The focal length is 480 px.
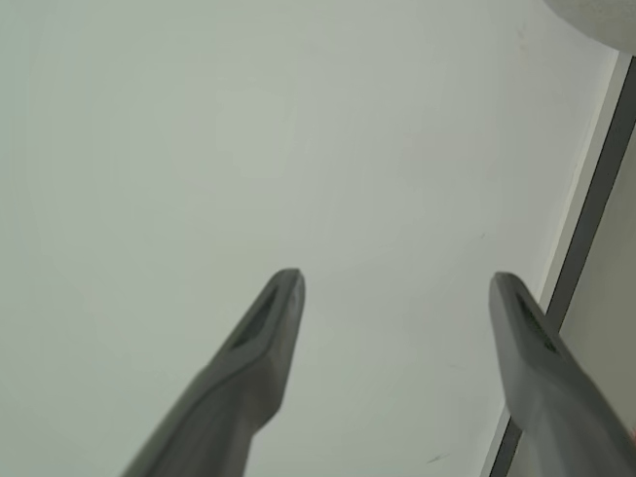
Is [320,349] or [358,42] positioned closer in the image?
[358,42]

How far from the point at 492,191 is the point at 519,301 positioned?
2.152 ft

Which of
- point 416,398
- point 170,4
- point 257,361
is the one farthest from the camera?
point 416,398

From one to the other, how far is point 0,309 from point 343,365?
1.777 feet

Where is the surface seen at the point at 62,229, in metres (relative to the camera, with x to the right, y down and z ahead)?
(-0.356, -0.012, 0.737)

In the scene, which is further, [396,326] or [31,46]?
[396,326]

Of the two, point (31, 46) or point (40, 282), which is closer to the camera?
point (31, 46)

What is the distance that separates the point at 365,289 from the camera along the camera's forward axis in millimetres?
786

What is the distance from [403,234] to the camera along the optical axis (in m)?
0.738

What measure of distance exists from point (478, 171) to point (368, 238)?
0.196m

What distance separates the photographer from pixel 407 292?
790 mm

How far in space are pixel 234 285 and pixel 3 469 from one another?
61.1 centimetres

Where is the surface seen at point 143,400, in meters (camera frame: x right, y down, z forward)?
(-0.306, 0.288, 0.895)

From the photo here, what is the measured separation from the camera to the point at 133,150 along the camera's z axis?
0.683 meters

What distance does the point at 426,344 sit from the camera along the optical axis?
841 mm

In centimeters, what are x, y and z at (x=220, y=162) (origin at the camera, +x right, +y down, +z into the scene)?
(-13.1, -10.5, 68.8)

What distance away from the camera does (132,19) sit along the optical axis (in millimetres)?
607

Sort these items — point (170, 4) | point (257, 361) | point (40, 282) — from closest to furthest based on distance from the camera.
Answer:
point (257, 361) → point (170, 4) → point (40, 282)

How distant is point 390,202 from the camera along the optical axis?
2.338 feet

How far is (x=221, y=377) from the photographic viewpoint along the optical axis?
0.269 feet

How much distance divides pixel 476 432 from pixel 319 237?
573 millimetres

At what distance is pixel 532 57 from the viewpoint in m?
0.611

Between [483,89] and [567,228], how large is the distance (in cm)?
27.1
